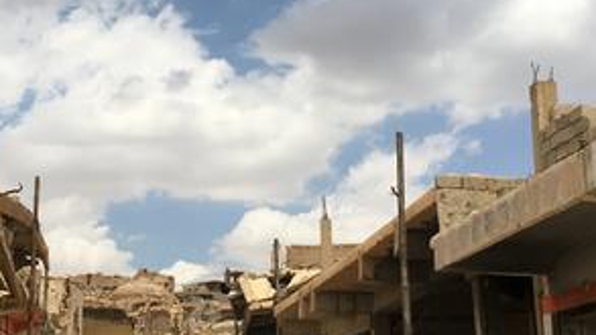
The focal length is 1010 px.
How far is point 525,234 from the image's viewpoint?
13813 millimetres

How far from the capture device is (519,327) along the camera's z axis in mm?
19740

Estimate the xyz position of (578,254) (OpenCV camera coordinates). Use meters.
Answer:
(3.96, 1.26, 14.73)

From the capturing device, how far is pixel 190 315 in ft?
175

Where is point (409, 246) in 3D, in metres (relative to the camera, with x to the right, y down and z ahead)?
(1.94, 1.40, 17.92)

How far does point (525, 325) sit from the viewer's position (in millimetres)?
19689

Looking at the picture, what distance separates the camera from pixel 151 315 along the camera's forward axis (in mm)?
48081

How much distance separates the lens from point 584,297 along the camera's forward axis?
47.6 ft

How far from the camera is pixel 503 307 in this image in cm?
1935

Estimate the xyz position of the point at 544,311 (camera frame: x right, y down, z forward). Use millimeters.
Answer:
(3714, 2207, 15666)

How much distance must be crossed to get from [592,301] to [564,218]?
1.99m

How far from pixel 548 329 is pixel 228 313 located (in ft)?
136

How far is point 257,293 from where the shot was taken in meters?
33.0

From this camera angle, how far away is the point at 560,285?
15287 millimetres

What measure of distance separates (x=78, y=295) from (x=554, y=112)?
109ft
